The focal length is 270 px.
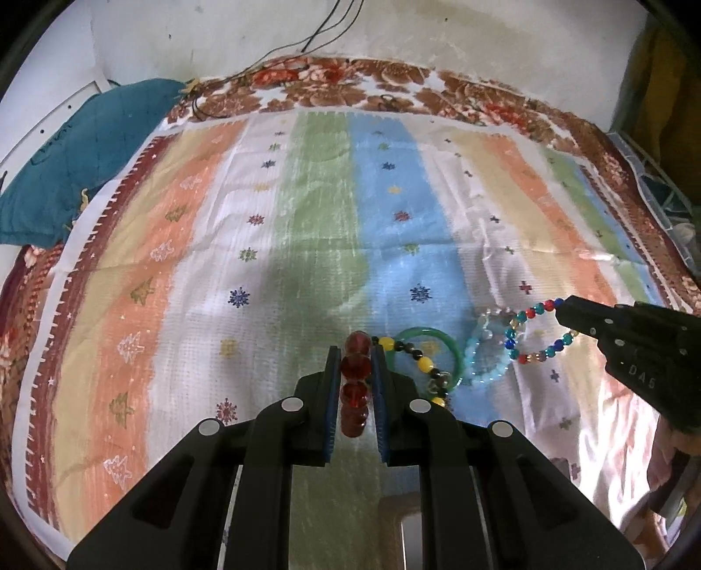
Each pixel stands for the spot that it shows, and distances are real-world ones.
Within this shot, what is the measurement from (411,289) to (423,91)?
0.646m

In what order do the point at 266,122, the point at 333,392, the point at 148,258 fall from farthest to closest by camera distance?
the point at 266,122
the point at 148,258
the point at 333,392

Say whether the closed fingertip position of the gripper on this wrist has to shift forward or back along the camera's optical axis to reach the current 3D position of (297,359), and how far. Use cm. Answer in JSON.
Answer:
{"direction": "forward", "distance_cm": 10.0}

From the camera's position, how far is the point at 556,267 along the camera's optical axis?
0.312 metres

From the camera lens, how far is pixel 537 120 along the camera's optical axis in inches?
23.60

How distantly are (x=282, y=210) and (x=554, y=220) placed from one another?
0.457 meters

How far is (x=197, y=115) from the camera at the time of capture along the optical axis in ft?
1.651

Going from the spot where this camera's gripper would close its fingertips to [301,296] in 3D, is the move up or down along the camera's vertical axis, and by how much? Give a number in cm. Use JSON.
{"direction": "up", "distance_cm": 2.8}

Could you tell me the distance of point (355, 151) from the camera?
41.3 cm

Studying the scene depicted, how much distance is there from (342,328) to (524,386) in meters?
0.199

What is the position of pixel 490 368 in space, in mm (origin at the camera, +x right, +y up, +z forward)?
(134, -78, 235)

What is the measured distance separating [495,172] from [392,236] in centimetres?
29.8

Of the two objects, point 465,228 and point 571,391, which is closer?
point 571,391

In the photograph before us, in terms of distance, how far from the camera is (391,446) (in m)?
0.067

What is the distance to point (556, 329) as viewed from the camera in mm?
262

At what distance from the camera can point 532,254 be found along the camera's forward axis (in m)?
0.319

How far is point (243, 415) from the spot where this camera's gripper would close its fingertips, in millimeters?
134

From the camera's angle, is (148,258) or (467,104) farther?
(467,104)

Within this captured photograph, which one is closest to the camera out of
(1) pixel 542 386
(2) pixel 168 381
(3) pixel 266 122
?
(2) pixel 168 381

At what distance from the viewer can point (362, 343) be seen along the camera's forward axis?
4.99 inches

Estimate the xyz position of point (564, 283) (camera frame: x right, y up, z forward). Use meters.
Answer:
(0.298, 0.010, 0.299)

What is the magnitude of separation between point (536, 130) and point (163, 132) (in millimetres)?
1062

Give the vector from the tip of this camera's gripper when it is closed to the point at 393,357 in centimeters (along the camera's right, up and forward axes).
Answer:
(3.5, -2.8, 11.3)

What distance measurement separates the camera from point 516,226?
34.8 cm

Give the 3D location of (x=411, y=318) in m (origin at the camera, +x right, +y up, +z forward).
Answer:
(0.056, -0.029, 0.265)

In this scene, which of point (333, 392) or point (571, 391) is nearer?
point (333, 392)

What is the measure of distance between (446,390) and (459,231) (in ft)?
0.681
